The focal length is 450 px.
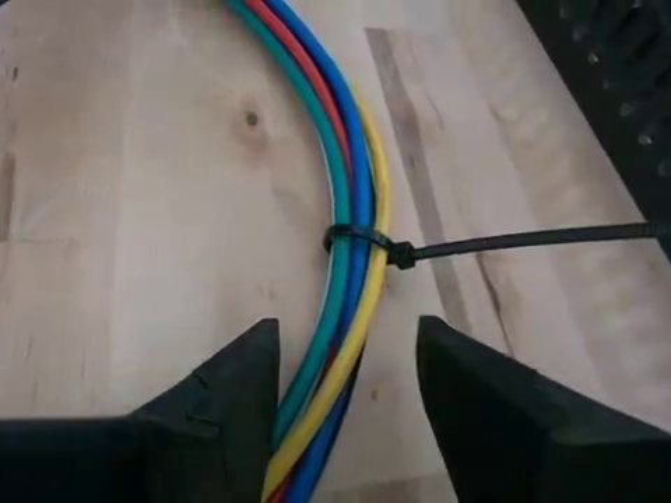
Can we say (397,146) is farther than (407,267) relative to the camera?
Yes

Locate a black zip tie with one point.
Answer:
[401,256]

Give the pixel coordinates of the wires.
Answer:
(304, 424)

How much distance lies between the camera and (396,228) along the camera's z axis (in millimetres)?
147

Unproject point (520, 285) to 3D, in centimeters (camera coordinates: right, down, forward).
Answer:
(5.9, 1.1, 14.9)

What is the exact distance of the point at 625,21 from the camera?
0.604 ft

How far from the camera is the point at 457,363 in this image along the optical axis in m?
0.083

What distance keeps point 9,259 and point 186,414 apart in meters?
0.084

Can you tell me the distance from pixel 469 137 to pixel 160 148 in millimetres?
114

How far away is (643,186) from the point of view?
0.180 meters

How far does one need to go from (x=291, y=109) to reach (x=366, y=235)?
2.41 inches

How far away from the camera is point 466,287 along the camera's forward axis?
0.143 metres

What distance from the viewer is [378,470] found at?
0.359ft

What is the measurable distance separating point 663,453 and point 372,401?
0.260 feet

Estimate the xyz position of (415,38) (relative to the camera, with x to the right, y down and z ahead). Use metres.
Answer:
(0.035, -0.093, 0.200)

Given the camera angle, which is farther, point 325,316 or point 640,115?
point 640,115

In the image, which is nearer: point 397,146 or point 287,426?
point 287,426

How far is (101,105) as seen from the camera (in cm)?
14.0

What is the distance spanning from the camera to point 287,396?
108 millimetres
